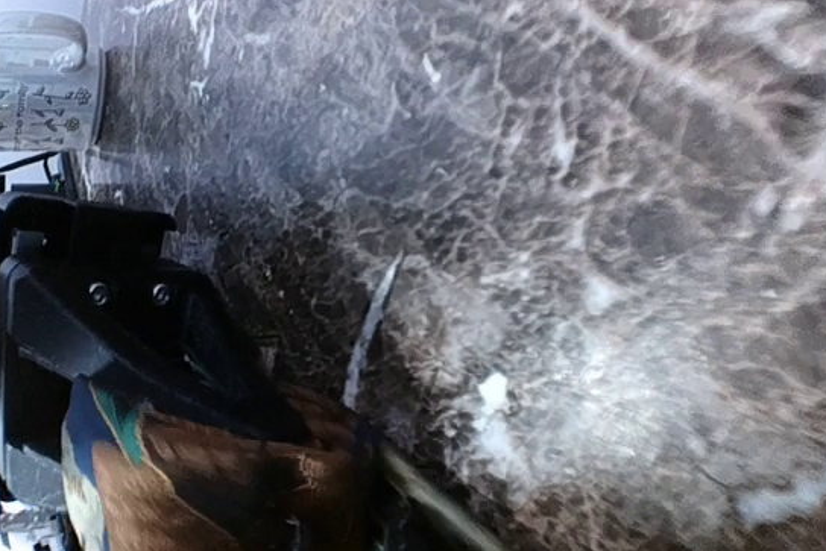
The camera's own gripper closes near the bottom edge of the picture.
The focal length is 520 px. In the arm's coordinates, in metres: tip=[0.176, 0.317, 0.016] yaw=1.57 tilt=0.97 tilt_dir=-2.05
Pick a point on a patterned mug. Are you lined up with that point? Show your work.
Patterned mug: at (23, 75)
Going straight down, the gripper lands at: (348, 540)
Offset right in the image ≈ -0.301 m
Offset up in the image ≈ 0.180 m
Image right, in the arm's axes = (cos(yaw), sin(yaw)) = (cos(1.57), sin(1.57)) = (0.001, 1.000)
Image up, in the arm's axes = (-sin(yaw), cos(yaw)) = (-1.000, 0.001)
Move = offset right * image right + offset up * image up = -0.301 * (0.001, 1.000) + 0.180 * (-1.000, 0.001) = (-0.180, -0.301) m
New position = tip + move = (0.176, 0.317) + (-0.180, -0.301) = (-0.004, 0.016) m
Distance to move = sqrt((-0.180)^2 + (-0.301)^2) = 0.351 m
Lined up (within 0.02 m)? 0.351 >= 0.02, so no
